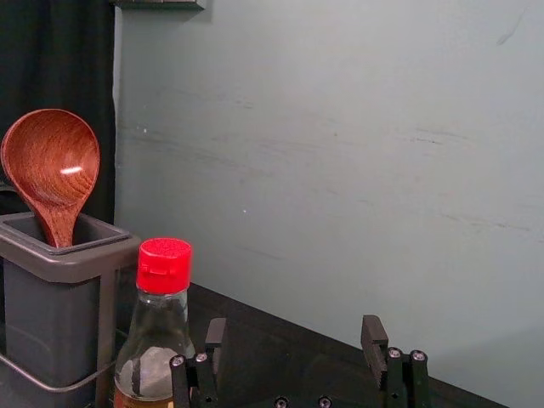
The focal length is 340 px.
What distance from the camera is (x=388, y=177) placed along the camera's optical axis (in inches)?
25.77

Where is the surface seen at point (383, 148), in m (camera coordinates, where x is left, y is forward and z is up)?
(-0.218, 0.649, 0.110)

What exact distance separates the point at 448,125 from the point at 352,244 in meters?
0.291

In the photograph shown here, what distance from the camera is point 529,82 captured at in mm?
537

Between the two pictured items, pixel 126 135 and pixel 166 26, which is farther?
pixel 126 135

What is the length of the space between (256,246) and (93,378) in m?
0.595

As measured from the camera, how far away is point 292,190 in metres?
0.742

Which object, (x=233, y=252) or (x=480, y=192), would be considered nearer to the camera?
(x=480, y=192)

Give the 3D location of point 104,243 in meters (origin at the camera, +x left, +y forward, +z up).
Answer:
(0.102, 0.202, -0.024)

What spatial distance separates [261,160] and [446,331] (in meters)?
0.521

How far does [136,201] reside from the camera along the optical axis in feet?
3.057

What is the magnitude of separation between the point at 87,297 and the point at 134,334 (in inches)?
1.47

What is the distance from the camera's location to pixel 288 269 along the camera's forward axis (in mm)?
778

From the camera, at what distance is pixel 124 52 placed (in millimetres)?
869

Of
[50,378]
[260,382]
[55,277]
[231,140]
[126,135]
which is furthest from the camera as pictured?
[126,135]

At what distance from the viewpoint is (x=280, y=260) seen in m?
0.782

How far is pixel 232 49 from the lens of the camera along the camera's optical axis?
74.4cm

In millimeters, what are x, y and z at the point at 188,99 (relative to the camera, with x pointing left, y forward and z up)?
(202, 813, 258)

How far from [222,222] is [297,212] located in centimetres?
19.8

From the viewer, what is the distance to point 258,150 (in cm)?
75.9

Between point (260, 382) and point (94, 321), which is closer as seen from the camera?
point (94, 321)

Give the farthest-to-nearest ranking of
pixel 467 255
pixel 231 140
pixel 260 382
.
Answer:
pixel 231 140 → pixel 467 255 → pixel 260 382

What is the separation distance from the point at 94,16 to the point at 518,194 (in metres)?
0.994
